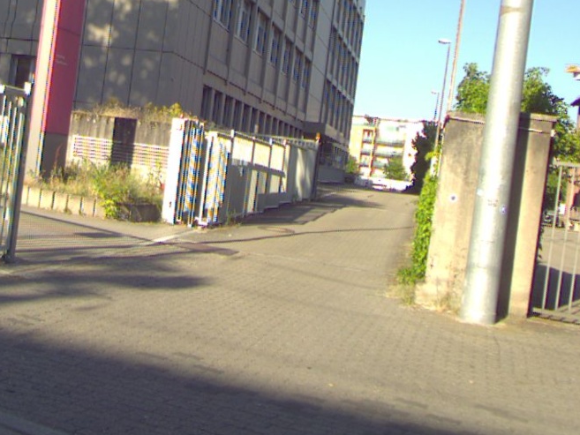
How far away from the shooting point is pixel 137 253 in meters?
12.6

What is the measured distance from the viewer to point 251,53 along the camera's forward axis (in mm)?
47850

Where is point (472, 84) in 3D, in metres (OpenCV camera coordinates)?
(2.75, -2.00, 14.24)

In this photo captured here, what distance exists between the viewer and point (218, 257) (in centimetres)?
1357

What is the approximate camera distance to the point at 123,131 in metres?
19.5

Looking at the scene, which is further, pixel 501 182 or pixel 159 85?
pixel 159 85

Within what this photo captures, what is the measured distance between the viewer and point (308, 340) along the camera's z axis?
840 centimetres

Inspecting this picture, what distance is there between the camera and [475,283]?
35.2 ft

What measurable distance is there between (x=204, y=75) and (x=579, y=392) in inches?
1299

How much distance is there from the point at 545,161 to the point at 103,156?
1099cm

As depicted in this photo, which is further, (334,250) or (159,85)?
(159,85)

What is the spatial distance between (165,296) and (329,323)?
1748 millimetres

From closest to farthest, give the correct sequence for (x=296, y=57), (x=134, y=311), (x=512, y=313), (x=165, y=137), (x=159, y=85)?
(x=134, y=311)
(x=512, y=313)
(x=165, y=137)
(x=159, y=85)
(x=296, y=57)

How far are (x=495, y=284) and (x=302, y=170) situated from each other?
64.2 ft

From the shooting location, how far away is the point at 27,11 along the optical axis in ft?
116

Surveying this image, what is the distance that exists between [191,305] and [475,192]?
414 cm

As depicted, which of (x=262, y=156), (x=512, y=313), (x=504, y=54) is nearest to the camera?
(x=504, y=54)

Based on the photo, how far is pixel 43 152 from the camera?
16.6 meters

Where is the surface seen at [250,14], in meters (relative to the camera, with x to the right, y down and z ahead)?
(-2.20, -10.69, 47.62)

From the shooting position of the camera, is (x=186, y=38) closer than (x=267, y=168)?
No

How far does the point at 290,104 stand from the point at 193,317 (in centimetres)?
5540

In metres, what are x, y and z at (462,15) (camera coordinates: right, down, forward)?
(5.06, -5.91, 27.52)

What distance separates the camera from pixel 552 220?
1226 centimetres
